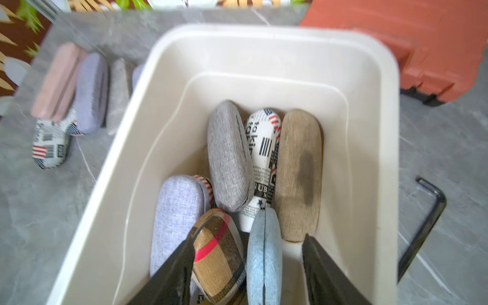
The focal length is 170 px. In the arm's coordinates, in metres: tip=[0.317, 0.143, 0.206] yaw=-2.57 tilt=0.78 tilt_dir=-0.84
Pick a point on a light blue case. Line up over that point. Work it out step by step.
Light blue case: pixel (263, 259)
Where the gripper would land: (255, 234)
Offset right in the picture ≈ 0.008 m
Offset up in the picture ≈ -0.018 m
Picture right, in the arm's axes = (cos(yaw), sin(yaw)) = (cos(-2.57), sin(-2.57)) = (-0.841, -0.541)
Picture up, in the arm's axes = (-sin(yaw), cos(yaw)) = (0.541, -0.841)
Move = offset right × picture right + offset up × picture up = 0.008 × (-0.841, -0.541) + (-0.018) × (0.541, -0.841) = (-0.016, 0.011) m
Target = tip + move = (0.317, 0.143) + (-0.016, 0.011) = (0.301, 0.154) m
Length of the move = √((-0.016)² + 0.011²) = 0.019 m
Already lined up (within 0.02 m)? 0.019 < 0.02, so yes
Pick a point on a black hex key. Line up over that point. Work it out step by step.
Black hex key: pixel (424, 224)
Where the gripper would land: (255, 234)
Offset right in the picture ≈ 0.235 m
Offset up in the picture ≈ 0.003 m
Picture right, in the arm's axes = (cos(yaw), sin(yaw)) = (cos(-2.57), sin(-2.57)) = (-0.841, -0.541)
Picture up, in the arm's axes = (-sin(yaw), cos(yaw)) = (0.541, -0.841)
Move = offset right × picture right + offset up × picture up = 0.235 × (-0.841, -0.541) + 0.003 × (0.541, -0.841) = (-0.196, -0.130) m
Target = tip + move = (0.317, 0.143) + (-0.196, -0.130) = (0.121, 0.013) m
Length of the move = √((-0.196)² + (-0.130)²) = 0.235 m
Already lined up (within 0.02 m)? 0.235 ≥ 0.02, so no
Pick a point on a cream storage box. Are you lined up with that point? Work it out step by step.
Cream storage box: pixel (370, 110)
Where the gripper would land: (255, 234)
Offset right in the picture ≈ 0.100 m
Offset up in the picture ≈ 0.095 m
Picture right, in the arm's axes = (cos(yaw), sin(yaw)) = (cos(-2.57), sin(-2.57)) = (-0.841, -0.541)
Picture up, in the arm's axes = (-sin(yaw), cos(yaw)) = (0.541, -0.841)
Move = offset right × picture right + offset up × picture up = 0.100 × (-0.841, -0.541) + 0.095 × (0.541, -0.841) = (-0.033, -0.134) m
Target = tip + move = (0.317, 0.143) + (-0.033, -0.134) = (0.284, 0.009) m
Length of the move = √((-0.033)² + (-0.134)²) = 0.138 m
Lined up (within 0.02 m)? 0.138 ≥ 0.02, so no
